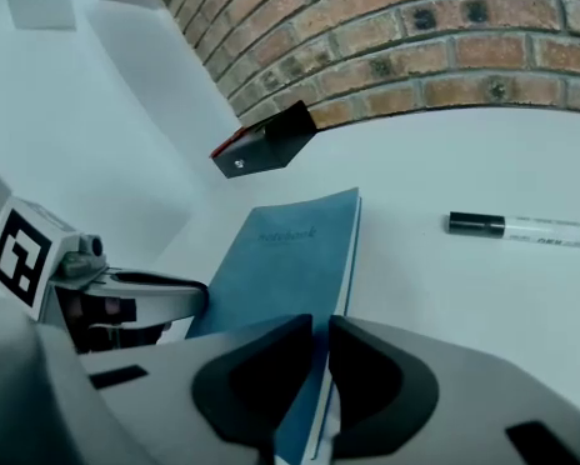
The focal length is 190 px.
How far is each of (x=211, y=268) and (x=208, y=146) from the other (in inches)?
14.82

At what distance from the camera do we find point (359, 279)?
130 mm

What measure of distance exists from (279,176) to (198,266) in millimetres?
199

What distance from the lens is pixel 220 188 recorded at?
490 mm

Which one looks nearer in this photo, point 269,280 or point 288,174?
point 269,280

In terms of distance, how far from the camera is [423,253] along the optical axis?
11.3 cm

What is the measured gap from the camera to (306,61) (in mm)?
283

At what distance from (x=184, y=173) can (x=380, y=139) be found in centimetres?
45.6

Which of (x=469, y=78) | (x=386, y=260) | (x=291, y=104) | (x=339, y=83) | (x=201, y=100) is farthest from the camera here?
(x=201, y=100)

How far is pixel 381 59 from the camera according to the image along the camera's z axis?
0.213 meters

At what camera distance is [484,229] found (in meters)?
0.087

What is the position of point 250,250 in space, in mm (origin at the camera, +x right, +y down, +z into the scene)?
(-42, 19, 200)

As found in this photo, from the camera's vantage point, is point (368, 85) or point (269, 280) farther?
point (368, 85)

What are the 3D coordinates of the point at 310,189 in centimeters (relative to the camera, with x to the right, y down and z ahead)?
(2.7, -5.8, 24.8)

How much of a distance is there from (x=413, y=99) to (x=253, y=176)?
0.349 meters

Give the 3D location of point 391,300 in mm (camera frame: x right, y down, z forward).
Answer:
(64, 45, 107)

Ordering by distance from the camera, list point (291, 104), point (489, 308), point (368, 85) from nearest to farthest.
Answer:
1. point (489, 308)
2. point (368, 85)
3. point (291, 104)

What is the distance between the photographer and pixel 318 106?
0.352m

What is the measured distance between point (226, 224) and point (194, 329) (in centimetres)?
18.2

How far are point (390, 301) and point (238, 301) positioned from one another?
12.5cm

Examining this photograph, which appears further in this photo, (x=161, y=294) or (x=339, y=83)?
(x=339, y=83)

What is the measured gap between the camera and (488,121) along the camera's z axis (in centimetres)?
14.3

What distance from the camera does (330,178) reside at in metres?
0.240
